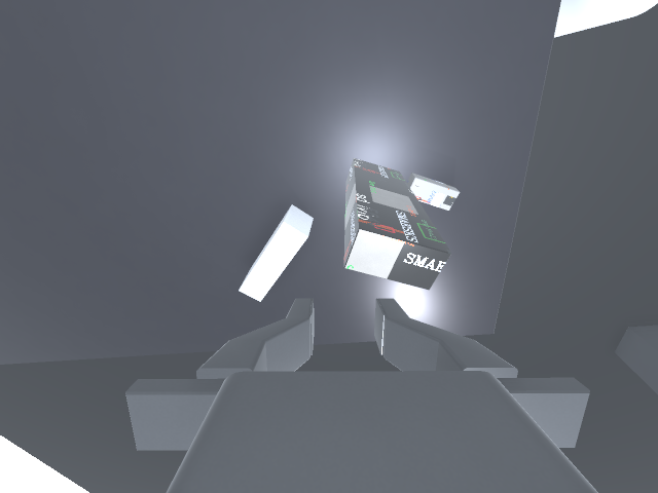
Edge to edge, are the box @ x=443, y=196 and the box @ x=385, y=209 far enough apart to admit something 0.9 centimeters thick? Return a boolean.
true
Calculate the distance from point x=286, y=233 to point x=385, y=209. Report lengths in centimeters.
19.9
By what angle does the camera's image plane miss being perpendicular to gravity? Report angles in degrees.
31
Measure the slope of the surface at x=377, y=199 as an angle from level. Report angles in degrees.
90
